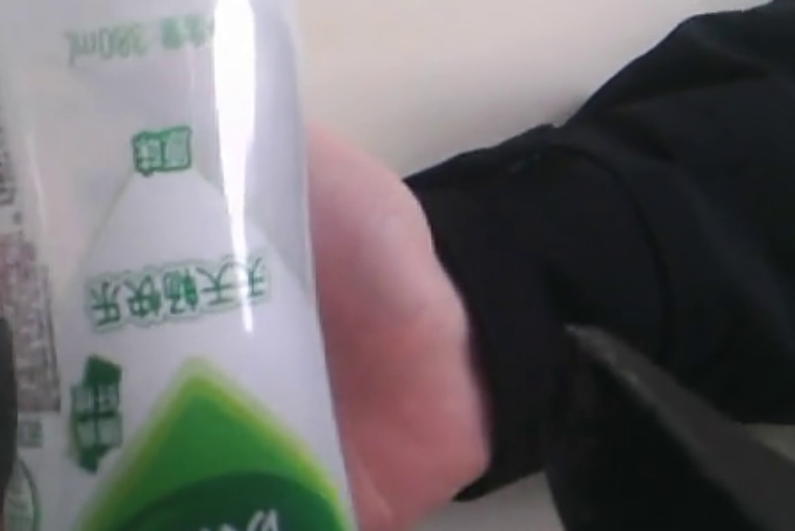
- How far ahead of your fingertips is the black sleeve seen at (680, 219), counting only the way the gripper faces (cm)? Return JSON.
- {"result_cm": 8.6}
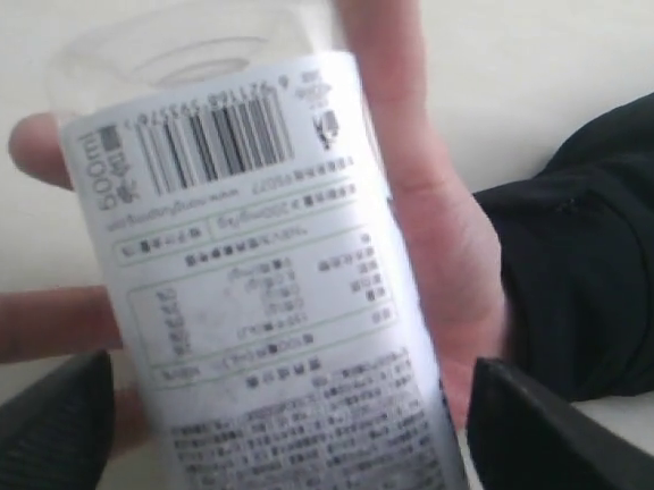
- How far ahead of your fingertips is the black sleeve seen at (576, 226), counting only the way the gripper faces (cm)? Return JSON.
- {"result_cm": 8.5}
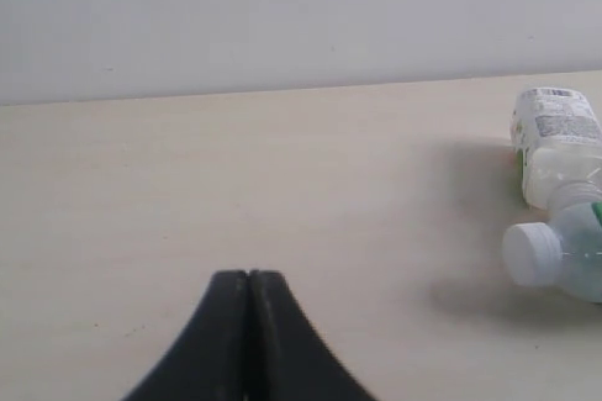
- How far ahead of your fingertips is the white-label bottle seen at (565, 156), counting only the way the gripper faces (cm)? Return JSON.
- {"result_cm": 33.5}
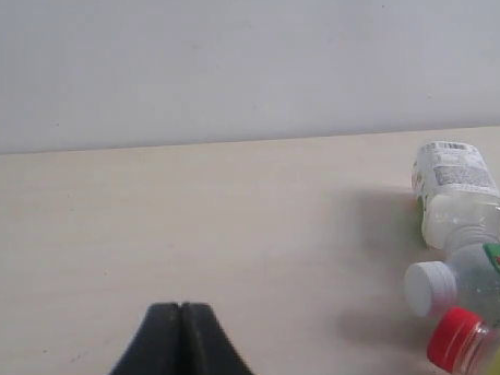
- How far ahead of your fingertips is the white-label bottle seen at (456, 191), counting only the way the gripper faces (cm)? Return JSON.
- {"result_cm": 34.2}
